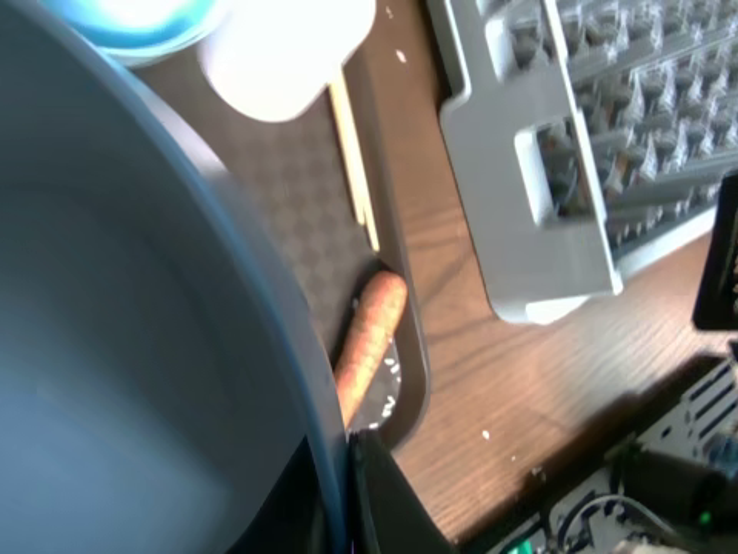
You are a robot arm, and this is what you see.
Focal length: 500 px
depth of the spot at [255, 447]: 12 cm
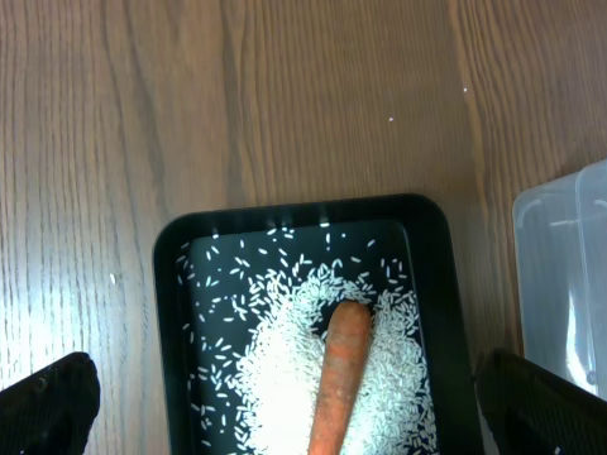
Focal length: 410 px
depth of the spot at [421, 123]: 33 cm
